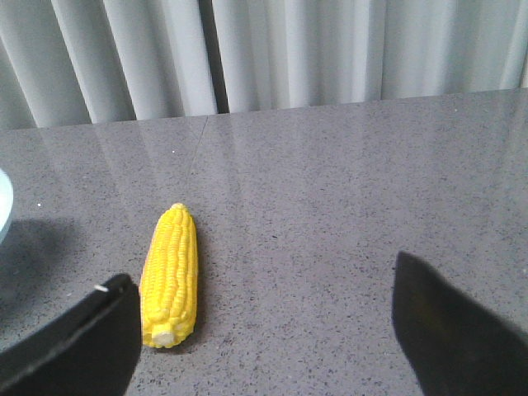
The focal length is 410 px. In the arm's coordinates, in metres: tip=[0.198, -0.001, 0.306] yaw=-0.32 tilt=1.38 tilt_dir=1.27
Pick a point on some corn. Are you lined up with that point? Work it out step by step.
Corn: at (171, 276)
Spot straight below the gripper: below the picture
Gap right in the picture ≈ -0.100 m
Gap up in the picture ≈ 0.171 m
Picture right, in the arm's axes = (cos(yaw), sin(yaw)) = (cos(-0.32), sin(-0.32)) = (0.949, -0.315)
Picture up, in the arm's axes = (-sin(yaw), cos(yaw)) = (0.315, 0.949)
Move = gap right × picture right + gap up × picture up = -0.100 × (0.949, -0.315) + 0.171 × (0.315, 0.949) = (-0.041, 0.194) m
Target = tip + move = (0.198, -0.001) + (-0.041, 0.194) = (0.157, 0.193) m
Distance to move = √((-0.041)² + 0.194²) = 0.198 m
Lined up (within 0.02 m)? 0.198 ≥ 0.02, so no
